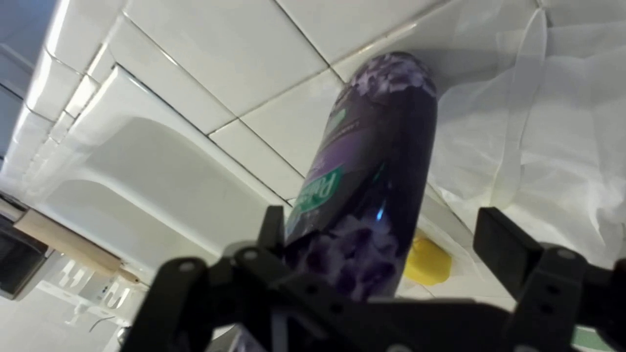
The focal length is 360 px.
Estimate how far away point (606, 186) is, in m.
0.215
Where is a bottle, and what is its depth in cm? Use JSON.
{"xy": [353, 218], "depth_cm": 14.3}
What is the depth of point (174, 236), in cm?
107.6
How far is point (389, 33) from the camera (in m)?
0.201
